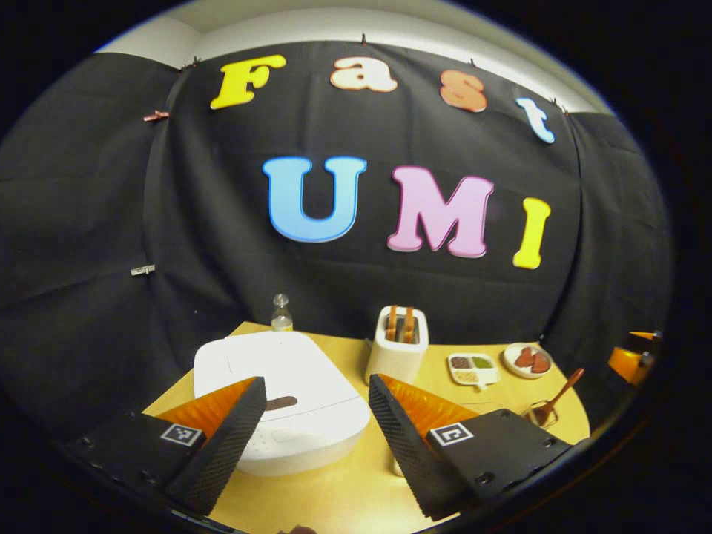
real distance the spot at pixel <270, 270> to the spot at pixel <153, 268> (m) = 0.497
the spot at pixel <413, 410>/the spot at pixel <249, 117> farther from lens = spot at pixel <249, 117>
depth reading for the spot at pixel <351, 221> (m) = 0.726
d(the spot at pixel <122, 260>, the spot at pixel <351, 221>) (m) = 0.834
distance between the spot at pixel <138, 162> and the spot at pixel <413, 410> (m) = 1.072
the spot at pixel <122, 260> depth (m) = 0.532
estimated depth of the spot at pixel <153, 268> (m) = 0.669
